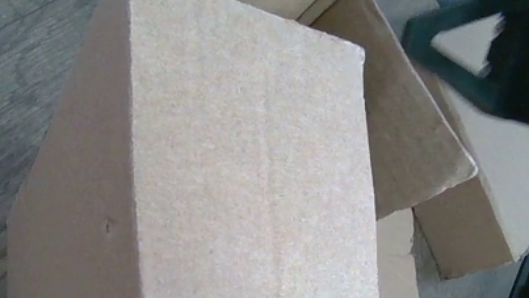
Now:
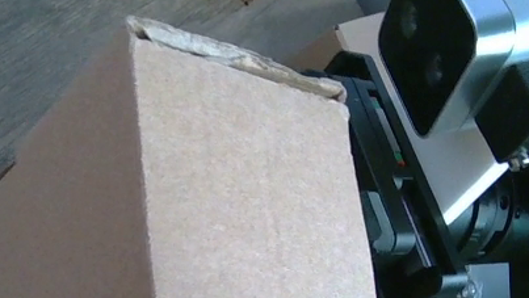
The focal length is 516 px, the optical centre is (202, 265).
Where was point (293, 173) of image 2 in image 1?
moved
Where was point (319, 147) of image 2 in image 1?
moved
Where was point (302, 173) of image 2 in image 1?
moved
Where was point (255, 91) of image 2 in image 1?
moved
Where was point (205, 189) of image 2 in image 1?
moved
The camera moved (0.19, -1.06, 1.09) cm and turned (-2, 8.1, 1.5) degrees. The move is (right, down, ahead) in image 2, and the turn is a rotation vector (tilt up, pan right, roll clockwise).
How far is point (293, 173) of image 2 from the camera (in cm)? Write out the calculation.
In image 1: it moved, so can't triangulate
Depth by eye ≈ 10.5 cm
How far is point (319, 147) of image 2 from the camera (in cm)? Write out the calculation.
In image 1: it moved, so can't triangulate
Depth by eye ≈ 11.2 cm
